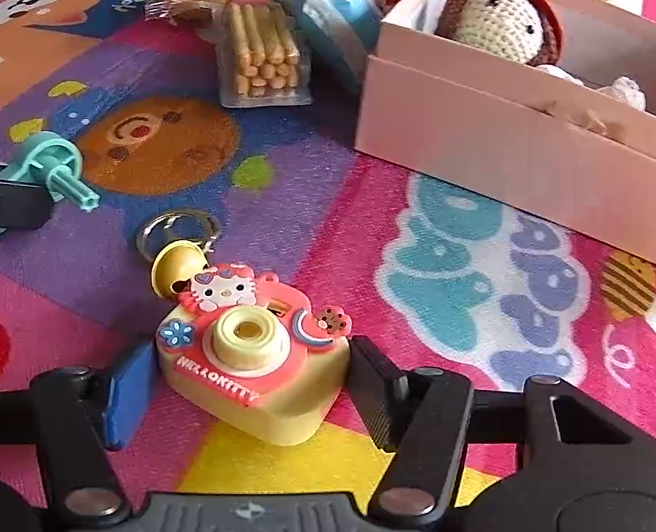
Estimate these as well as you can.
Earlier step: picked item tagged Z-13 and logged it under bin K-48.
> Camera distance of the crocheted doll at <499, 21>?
26.9cm
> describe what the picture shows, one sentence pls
A black gripper holds a toy-camera keychain with a bell and metal ring over a colorful cartoon-print cloth, with a pink box, a pack of stick-shaped items and a teal plastic part nearby.
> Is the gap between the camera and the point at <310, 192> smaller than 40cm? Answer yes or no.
yes
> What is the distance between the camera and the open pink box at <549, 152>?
22.1cm
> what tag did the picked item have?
Z-13
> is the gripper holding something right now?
Yes, a camera-shaped keychain.
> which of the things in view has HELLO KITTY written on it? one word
keychain
